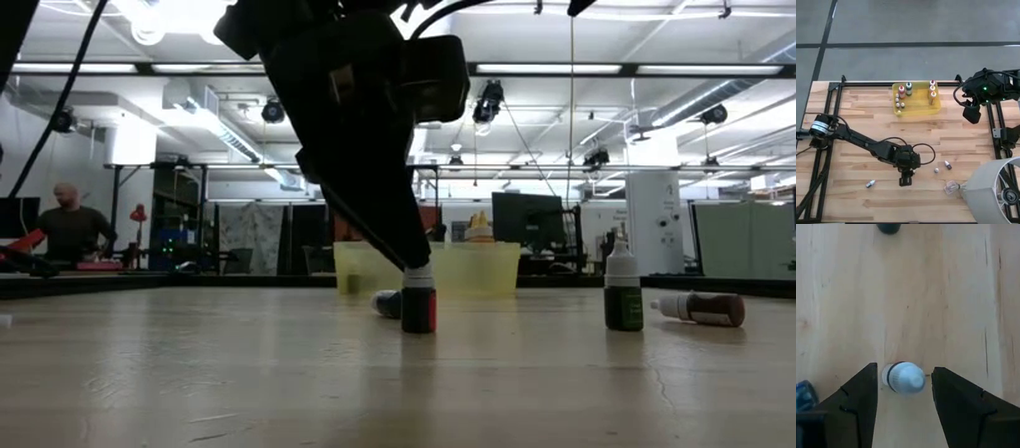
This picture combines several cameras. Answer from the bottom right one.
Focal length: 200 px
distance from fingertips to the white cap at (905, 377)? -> approx. 0.7 cm
